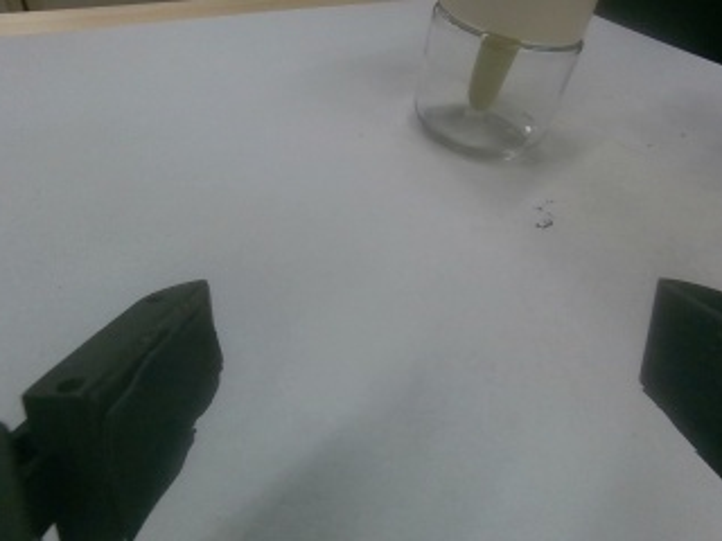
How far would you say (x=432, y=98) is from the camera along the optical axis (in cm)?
28.3

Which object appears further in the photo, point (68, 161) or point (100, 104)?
point (100, 104)

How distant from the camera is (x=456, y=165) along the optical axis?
28.1 cm

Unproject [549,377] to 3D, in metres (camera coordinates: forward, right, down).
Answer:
(0.182, 0.071, 0.041)

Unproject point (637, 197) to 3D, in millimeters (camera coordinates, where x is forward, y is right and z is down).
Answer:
(286, 166, -44)

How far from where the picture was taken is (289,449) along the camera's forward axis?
0.150 metres

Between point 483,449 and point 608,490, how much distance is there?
41 mm

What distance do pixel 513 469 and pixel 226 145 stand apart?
20.7 cm

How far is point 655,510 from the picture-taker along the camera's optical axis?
0.490 ft

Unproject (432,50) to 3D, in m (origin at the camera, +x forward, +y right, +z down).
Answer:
(0.273, 0.040, -0.123)

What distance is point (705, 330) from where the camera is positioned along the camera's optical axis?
3.03 inches

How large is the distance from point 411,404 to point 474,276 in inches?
2.93

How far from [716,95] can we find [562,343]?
391 mm

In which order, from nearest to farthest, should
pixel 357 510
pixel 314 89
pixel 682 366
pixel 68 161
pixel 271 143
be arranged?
1. pixel 682 366
2. pixel 357 510
3. pixel 68 161
4. pixel 271 143
5. pixel 314 89

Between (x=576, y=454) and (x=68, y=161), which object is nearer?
(x=576, y=454)

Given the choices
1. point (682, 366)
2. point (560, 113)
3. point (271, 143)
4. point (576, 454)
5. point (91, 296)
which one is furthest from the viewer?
point (560, 113)

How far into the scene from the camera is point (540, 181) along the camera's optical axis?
28.2 centimetres

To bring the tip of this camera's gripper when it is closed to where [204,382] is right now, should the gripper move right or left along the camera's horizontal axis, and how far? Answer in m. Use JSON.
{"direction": "left", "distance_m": 0.041}

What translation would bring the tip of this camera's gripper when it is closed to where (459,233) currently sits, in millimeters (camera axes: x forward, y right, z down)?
(124, 34, -26)

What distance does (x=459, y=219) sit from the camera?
244 mm

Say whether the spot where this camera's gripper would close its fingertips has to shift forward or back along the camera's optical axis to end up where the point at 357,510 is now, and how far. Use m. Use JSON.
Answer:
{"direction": "forward", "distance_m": 0.026}

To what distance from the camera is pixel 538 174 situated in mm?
287

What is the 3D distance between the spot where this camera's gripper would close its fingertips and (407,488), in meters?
0.066

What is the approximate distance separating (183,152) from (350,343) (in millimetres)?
141

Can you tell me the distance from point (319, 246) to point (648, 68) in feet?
1.386

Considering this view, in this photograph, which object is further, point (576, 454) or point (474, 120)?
point (474, 120)

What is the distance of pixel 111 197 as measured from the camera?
22.0cm
